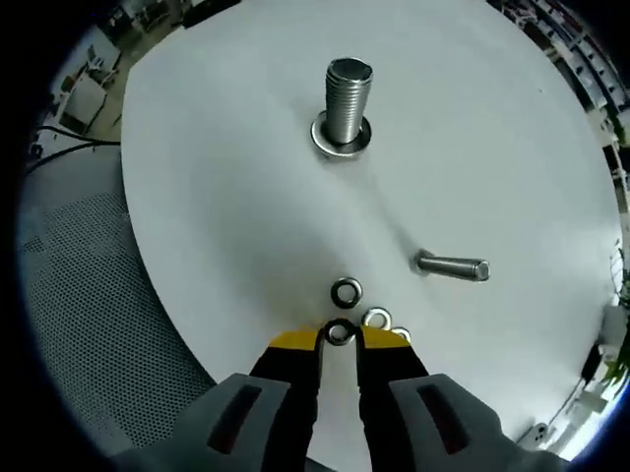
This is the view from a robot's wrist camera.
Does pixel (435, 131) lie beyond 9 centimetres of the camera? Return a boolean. True
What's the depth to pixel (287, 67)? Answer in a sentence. Pixel (287, 67) appears at a camera distance of 13.6 centimetres.
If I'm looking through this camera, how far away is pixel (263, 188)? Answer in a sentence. Looking through the camera, pixel (263, 188) is about 12.9 centimetres away.
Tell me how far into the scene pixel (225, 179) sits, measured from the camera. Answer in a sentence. From the look of it, pixel (225, 179) is 12.9 centimetres from the camera.
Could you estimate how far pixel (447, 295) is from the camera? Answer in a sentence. The distance from the camera to pixel (447, 295) comes out to 12.6 centimetres.
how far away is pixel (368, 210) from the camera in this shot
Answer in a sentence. The distance from the camera to pixel (368, 210) comes out to 12.9 centimetres.
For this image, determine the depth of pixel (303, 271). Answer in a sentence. Pixel (303, 271) has a depth from the camera of 12.6 centimetres.
